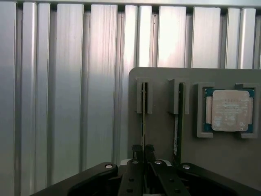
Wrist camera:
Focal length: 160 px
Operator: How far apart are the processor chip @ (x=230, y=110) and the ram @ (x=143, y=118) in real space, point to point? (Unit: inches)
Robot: 3.6 inches.
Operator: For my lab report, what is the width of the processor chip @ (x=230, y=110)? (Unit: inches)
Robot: 1.5 inches.
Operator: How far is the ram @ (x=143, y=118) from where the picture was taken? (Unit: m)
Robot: 0.161 metres.
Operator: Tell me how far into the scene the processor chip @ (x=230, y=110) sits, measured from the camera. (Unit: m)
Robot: 0.166 metres.
